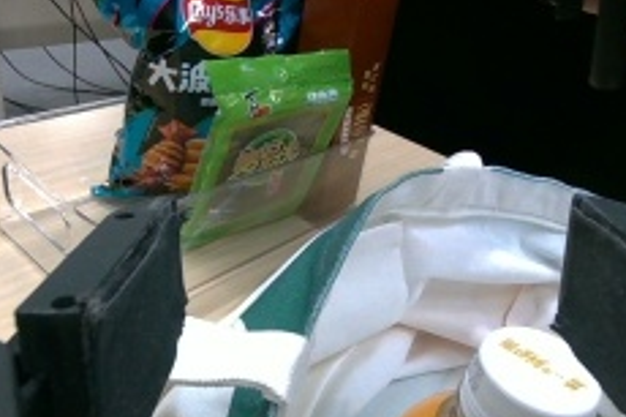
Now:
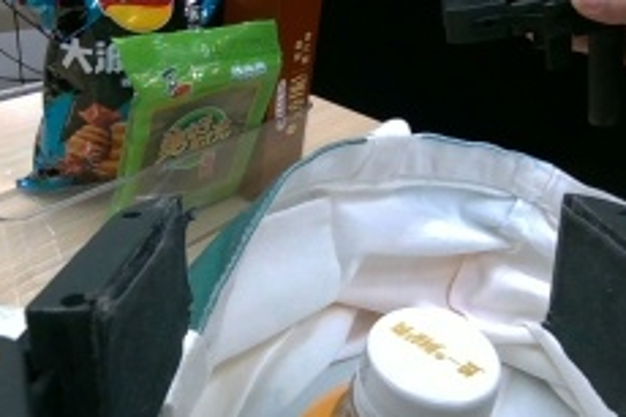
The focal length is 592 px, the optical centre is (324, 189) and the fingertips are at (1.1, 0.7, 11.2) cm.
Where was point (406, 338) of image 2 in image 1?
[515, 353]
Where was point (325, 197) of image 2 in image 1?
[397, 222]
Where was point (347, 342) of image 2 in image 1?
[406, 361]
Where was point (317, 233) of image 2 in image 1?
[388, 255]
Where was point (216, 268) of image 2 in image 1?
[305, 282]
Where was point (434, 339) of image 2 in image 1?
[539, 355]
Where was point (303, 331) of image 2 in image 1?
[366, 348]
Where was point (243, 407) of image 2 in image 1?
out of view
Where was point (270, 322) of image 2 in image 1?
[342, 338]
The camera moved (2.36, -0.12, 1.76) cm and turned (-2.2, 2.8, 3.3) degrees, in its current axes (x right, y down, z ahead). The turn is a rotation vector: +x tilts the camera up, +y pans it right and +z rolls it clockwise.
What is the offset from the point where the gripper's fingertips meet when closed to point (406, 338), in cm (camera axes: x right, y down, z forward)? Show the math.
Match in image 1: (515, 353)
Lens distortion: small
Corrected for the turn = (515, 353) rotated by (2.2, -2.8, -3.3) degrees = (490, 316)
Parallax in x = 490 − 406 = 84 px
Pixels from centre = 490 − 324 = 166 px
Depth = (focal length × move right − pixels from centre × move ahead) / parallax = (592 × 2.36 − 166 × 1.76) / 84 = (1397.12 − 292.16) / 84 = 1104.96 / 84 = 13.2 cm
Right of the camera = (x − centre x) × depth / focal length = (406 − 324) × 13.2 / 592 = 1.8 cm
Down from the camera = (y − centre y) × depth / focal length = (338 − 189) × 13.2 / 592 = 3.3 cm
Offset = (right, down, depth) − fingertips = (1.8, 3.3, 13.2) − (1.1, 0.7, 11.2) = (0.7, 2.6, 2.0) cm
Is that point where the fingertips would close? no
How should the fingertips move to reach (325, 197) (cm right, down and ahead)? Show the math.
Match in image 1: (397, 222)
Lens distortion: small
Corrected for the turn = (397, 222) rotated by (2.2, -2.8, -3.3) degrees = (369, 196)
Parallax in x = 369 − 325 = 44 px
Pixels from centre = 369 − 324 = 45 px
Depth = (focal length × move right − pixels from centre × move ahead) / parallax = (592 × 2.36 − 45 × 1.76) / 44 = (1397.12 − 79.2) / 44 = 1317.92 / 44 = 30.0 cm
Right of the camera = (x − centre x) × depth / focal length = (325 − 324) × 30.0 / 592 = 0.1 cm
Down from the camera = (y − centre y) × depth / focal length = (197 − 189) × 30.0 / 592 = 0.4 cm
Offset = (right, down, depth) − fingertips = (0.1, 0.4, 30.0) − (1.1, 0.7, 11.2) = (-1.0, -0.3, 18.8) cm
Is that point where the fingertips would close? no
